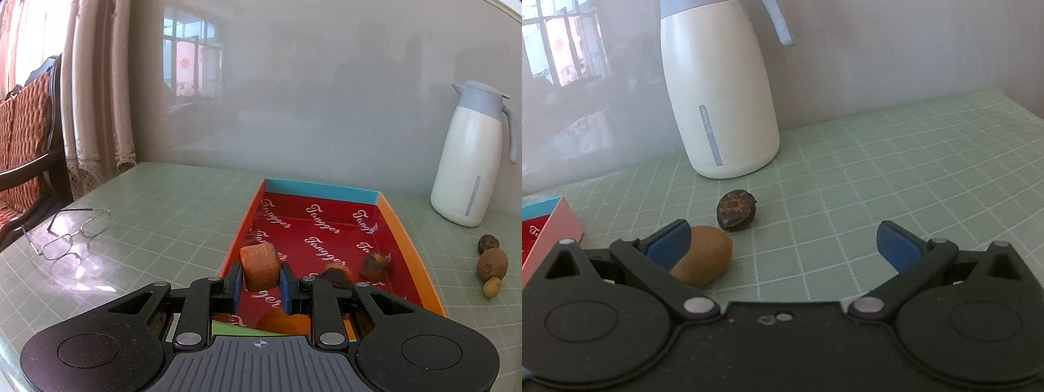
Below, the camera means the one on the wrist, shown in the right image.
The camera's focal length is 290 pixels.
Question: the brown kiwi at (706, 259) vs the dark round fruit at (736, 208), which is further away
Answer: the dark round fruit

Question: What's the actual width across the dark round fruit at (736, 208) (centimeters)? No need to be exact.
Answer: 4 centimeters

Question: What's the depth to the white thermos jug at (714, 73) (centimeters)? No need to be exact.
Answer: 30 centimeters

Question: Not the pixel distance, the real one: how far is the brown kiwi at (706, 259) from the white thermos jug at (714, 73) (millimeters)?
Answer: 195 millimeters

